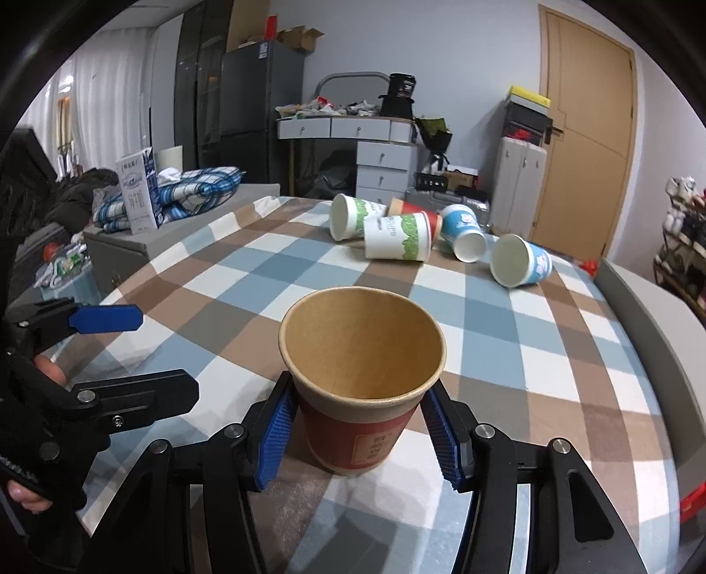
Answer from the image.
In this image, is the spot at pixel (195,386) over 7 cm away from the camera? Return JSON.
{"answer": true}
I wonder if the spot at pixel (495,432) is further away from the camera than the spot at pixel (315,271). Return JSON.
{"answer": false}
Depth of the spot at pixel (276,148) from the viewer? Report lengths in cm. Return JSON.
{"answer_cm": 173.1}
Which is farther away in this picture, the spot at pixel (214,285) or the spot at pixel (561,189)? Return JSON.
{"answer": "spot at pixel (561,189)"}
Give the depth of the spot at pixel (315,141) relative to the camera. Report lengths in cm. Return JSON.
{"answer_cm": 193.6}
Estimate, in the real 3D scene, the distance from the spot at pixel (561,189) to the spot at pixel (214,285). Report lengths in cm. Return JSON.
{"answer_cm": 225.1}
how far the spot at pixel (195,386) from the spot at pixel (315,271)
Report lengths in cm. Return JSON.
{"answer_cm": 25.1}
